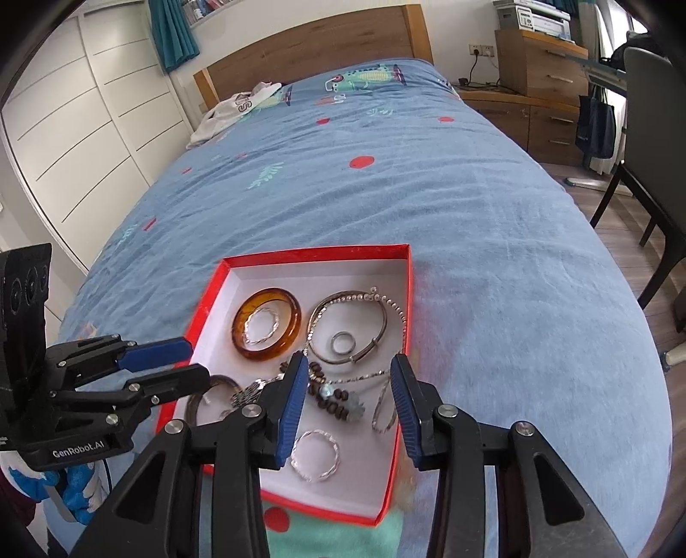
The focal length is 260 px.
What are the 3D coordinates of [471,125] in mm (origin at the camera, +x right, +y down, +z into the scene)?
(283, -386, 474)

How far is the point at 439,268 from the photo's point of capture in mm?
229

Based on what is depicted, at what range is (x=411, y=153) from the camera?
0.400 meters

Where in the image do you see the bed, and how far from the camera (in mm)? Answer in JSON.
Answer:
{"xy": [428, 206], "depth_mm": 289}

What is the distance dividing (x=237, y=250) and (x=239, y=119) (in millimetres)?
1210

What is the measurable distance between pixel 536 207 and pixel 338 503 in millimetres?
366

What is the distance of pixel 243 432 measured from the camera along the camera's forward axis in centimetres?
6.5

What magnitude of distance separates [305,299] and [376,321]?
0.246 feet

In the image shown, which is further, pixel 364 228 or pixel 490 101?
pixel 490 101

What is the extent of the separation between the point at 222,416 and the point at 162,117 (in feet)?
6.929

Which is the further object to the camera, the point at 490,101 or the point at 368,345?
the point at 490,101

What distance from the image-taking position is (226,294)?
27.3 centimetres

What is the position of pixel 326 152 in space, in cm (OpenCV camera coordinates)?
(-4.7, -28.4, 48.3)

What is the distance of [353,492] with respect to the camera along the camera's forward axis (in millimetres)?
143

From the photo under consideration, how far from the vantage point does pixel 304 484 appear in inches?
6.07

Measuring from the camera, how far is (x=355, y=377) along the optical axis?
19.5 cm

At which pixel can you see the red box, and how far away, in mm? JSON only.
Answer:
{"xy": [299, 256], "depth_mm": 247}

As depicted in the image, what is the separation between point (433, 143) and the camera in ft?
1.361

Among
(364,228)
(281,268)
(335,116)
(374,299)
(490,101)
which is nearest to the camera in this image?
(374,299)
